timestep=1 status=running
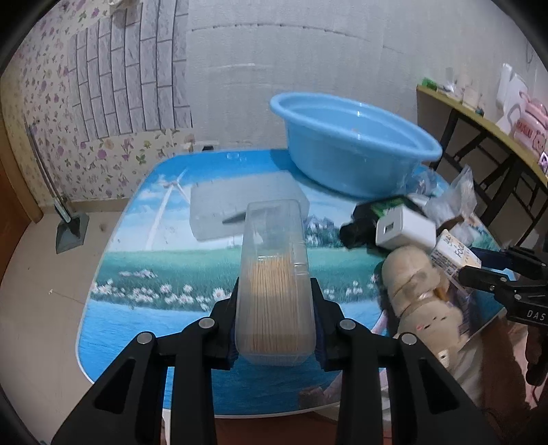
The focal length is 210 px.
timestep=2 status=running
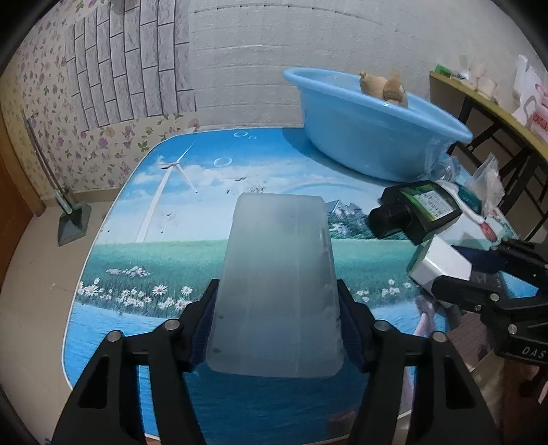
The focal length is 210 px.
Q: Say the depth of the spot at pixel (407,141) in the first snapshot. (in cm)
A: Roughly 28.1 cm.
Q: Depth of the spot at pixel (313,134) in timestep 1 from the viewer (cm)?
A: Roughly 20.1 cm.
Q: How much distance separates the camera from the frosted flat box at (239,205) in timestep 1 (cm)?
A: Roughly 18.8 cm.
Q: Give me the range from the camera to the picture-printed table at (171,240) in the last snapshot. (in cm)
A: Roughly 15.1 cm.
